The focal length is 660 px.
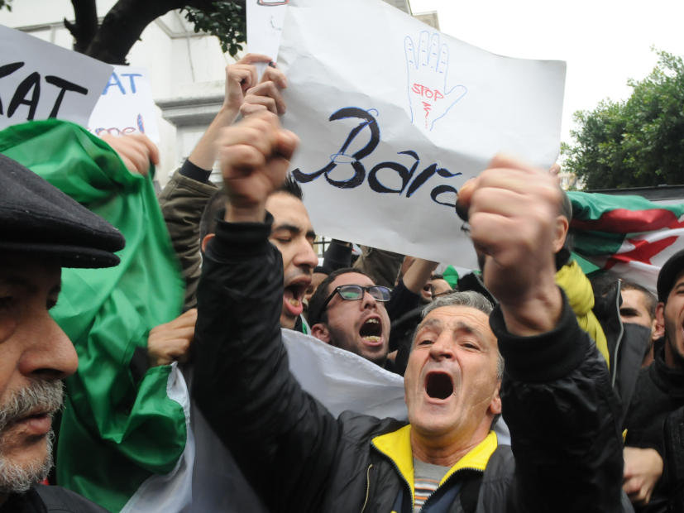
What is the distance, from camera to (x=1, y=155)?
1236 millimetres

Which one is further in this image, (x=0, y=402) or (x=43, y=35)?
(x=43, y=35)

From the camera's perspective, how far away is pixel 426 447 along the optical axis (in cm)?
214

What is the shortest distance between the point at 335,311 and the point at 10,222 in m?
2.30

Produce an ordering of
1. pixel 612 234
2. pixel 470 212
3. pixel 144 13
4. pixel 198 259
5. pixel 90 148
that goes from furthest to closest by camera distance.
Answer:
pixel 144 13 → pixel 612 234 → pixel 198 259 → pixel 90 148 → pixel 470 212

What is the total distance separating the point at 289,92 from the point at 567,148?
2073 cm

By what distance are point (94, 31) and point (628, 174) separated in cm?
1677

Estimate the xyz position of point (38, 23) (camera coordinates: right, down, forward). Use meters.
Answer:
(-7.12, -5.46, 15.51)

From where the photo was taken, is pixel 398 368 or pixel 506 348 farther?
pixel 398 368

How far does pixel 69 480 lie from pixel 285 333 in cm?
79

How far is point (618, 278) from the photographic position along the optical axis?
9.78 ft

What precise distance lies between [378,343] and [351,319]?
7.0 inches

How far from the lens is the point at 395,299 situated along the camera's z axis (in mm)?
3503

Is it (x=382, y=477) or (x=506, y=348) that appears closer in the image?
(x=506, y=348)

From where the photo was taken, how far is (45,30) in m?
15.3

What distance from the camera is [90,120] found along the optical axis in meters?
3.38

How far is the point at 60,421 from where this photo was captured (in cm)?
165

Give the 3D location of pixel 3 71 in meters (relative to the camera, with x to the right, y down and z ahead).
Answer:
(-1.30, -0.71, 2.55)

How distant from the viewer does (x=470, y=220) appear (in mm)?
1101

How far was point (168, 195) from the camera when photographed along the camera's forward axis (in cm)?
224

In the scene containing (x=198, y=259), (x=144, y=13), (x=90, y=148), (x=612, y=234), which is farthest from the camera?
(x=144, y=13)

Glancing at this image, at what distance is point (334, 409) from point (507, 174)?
145cm

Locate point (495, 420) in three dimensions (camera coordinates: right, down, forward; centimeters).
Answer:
(55, 59, 238)
